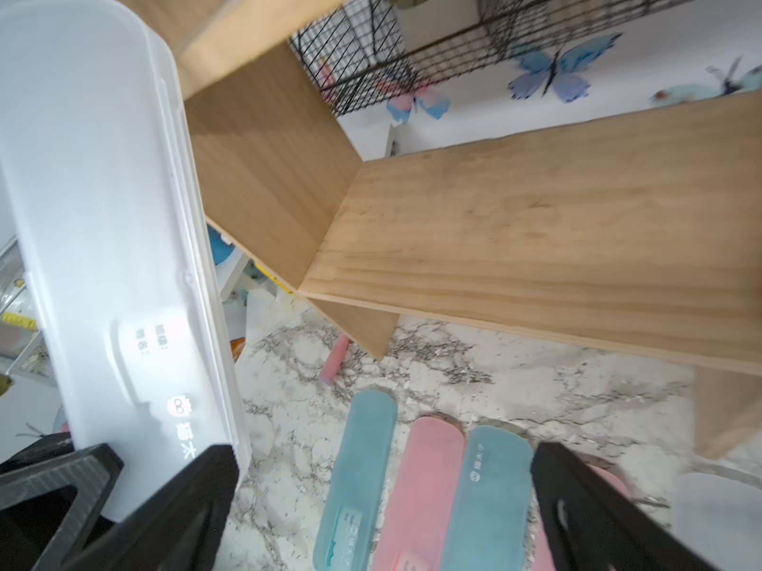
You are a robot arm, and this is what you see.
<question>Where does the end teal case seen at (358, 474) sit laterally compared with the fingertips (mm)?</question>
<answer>Left: 30 mm.</answer>
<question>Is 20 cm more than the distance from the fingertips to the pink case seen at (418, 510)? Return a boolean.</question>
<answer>False</answer>
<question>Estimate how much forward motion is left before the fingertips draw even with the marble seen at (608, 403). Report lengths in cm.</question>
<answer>20.4 cm.</answer>
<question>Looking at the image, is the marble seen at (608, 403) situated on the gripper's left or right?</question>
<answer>Right.</answer>
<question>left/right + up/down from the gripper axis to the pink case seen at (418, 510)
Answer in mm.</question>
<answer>Right: 47 mm, down: 322 mm.</answer>
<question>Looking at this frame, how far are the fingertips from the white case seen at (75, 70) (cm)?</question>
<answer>18.9 cm.</answer>
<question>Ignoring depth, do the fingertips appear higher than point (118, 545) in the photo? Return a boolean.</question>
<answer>True.</answer>
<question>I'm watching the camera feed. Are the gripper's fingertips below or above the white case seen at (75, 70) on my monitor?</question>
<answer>Below.</answer>
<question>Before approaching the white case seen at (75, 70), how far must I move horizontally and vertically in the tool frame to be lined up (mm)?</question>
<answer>Left: 129 mm, up: 102 mm.</answer>
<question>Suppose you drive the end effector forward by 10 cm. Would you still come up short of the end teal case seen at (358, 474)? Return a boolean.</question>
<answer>True</answer>
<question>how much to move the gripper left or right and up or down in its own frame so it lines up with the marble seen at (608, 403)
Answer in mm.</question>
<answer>Right: 254 mm, down: 183 mm.</answer>
